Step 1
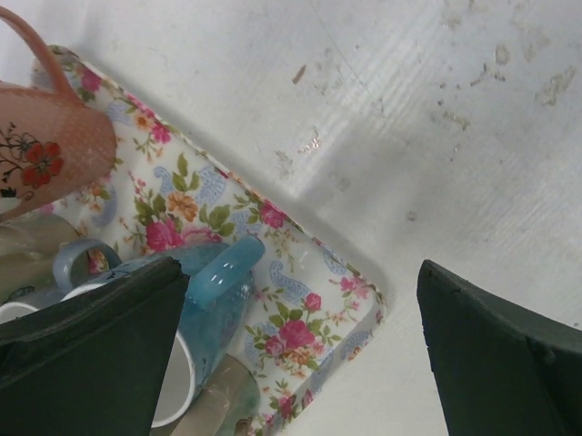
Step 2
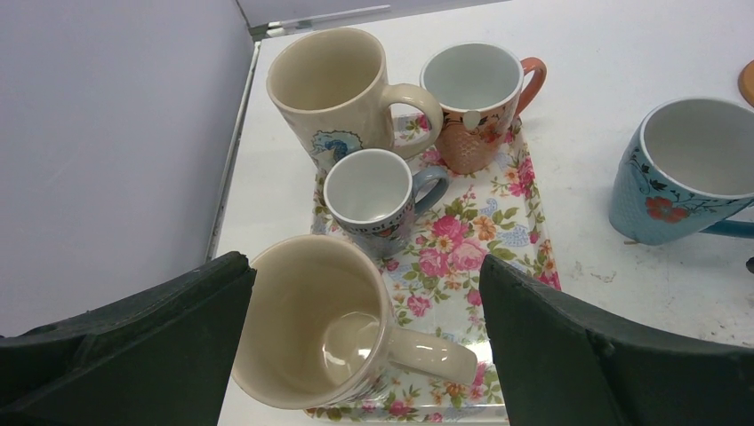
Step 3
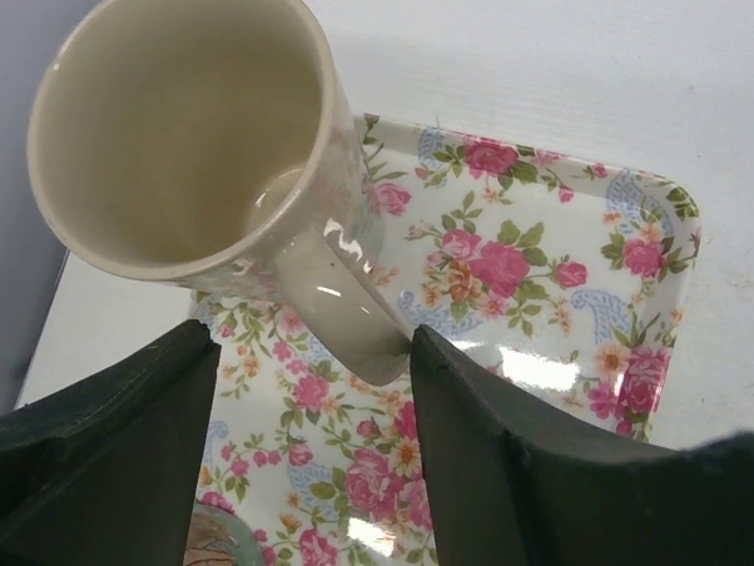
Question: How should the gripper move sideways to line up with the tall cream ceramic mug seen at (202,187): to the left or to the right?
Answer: left

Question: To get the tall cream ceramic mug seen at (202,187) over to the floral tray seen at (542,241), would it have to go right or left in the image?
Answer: right

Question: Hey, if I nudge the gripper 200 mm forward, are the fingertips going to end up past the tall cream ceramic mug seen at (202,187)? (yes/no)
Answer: Yes.

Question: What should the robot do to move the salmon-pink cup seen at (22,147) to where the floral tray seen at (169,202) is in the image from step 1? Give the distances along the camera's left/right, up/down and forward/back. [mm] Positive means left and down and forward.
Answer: [-47, 24, 83]

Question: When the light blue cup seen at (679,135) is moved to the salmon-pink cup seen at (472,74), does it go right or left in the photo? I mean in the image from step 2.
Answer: left

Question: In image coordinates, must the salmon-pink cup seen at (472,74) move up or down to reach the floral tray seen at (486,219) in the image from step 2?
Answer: down

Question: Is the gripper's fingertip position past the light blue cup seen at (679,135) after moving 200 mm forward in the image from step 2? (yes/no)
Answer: Yes.

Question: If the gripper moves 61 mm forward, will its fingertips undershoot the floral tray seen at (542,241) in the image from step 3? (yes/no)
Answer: Yes.

